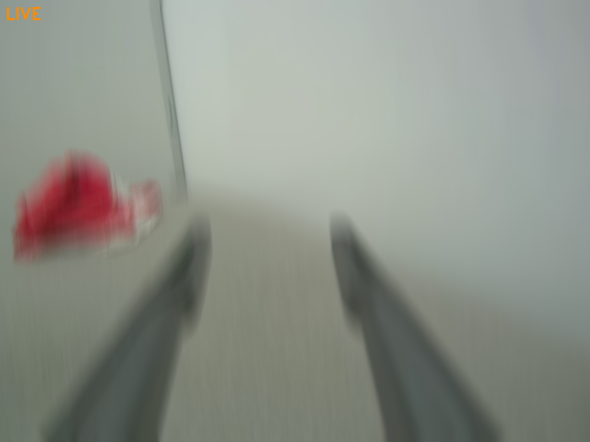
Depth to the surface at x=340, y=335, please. 30.1 cm
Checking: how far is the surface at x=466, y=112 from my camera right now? 45.7 cm
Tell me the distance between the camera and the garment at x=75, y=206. 41.3 cm
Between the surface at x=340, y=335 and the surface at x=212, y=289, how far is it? 15.1 cm
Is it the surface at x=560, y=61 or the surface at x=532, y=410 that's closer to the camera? the surface at x=532, y=410
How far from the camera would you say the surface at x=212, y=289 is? 34.4 cm
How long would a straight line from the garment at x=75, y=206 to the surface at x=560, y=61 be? 67.7 cm
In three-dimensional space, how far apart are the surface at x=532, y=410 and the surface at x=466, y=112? 38.0 cm
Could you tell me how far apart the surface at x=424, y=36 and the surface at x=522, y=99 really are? 16.3 cm
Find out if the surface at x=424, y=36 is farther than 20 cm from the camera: yes
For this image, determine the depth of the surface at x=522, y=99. 41.4 cm
